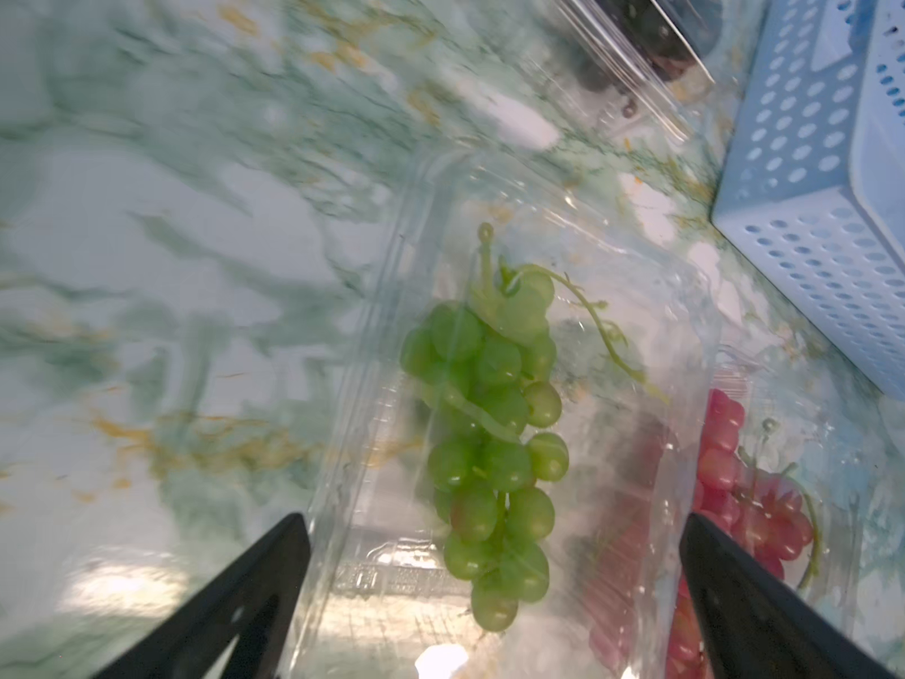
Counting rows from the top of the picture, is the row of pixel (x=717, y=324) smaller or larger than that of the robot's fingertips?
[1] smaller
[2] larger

1

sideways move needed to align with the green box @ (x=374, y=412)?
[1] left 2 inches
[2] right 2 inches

1

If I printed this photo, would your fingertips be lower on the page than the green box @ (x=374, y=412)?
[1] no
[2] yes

2

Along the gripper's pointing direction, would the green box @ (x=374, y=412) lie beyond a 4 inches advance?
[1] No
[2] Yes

1

